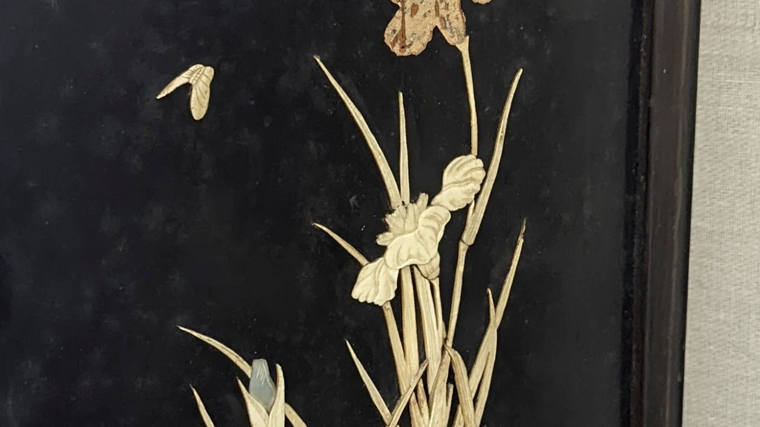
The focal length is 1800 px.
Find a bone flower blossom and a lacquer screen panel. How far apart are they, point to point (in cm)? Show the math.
Bone flower blossom: at (419, 230), depth ≈ 51.7 cm
Lacquer screen panel: at (233, 201), depth ≈ 47.7 cm
Gap across the image ≈ 5.1 cm
Depth gap = 51.7 − 47.7 = 4.0 cm
Straight-line distance = √(gap across the image² + depth gap²) = √(5.1² + 4.0²) = 6.5 cm
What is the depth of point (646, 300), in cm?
58.2
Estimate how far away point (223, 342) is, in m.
0.487
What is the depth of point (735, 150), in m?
0.655
